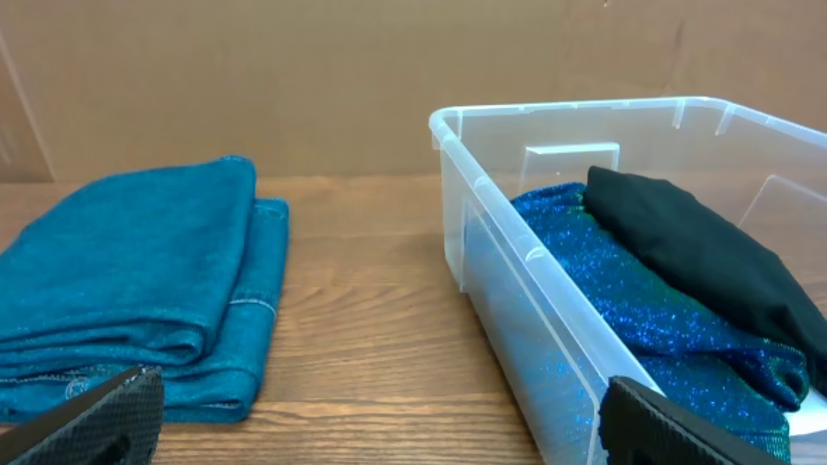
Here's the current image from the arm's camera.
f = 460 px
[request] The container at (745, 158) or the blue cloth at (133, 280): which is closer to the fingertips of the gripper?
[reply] The blue cloth.
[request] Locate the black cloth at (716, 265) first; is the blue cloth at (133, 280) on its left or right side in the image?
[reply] Left.
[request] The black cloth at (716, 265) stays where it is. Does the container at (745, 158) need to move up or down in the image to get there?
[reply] Down.
